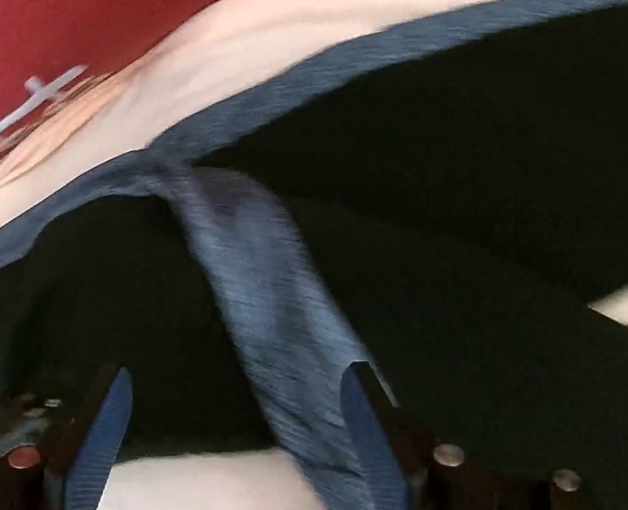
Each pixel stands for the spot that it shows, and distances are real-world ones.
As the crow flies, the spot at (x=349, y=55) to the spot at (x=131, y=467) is 0.262 metres.
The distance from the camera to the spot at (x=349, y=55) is 0.209 metres.
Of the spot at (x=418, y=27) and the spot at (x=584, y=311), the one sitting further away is the spot at (x=418, y=27).
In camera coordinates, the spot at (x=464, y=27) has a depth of 0.188 metres.
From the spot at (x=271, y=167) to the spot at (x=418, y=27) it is 0.108 metres.
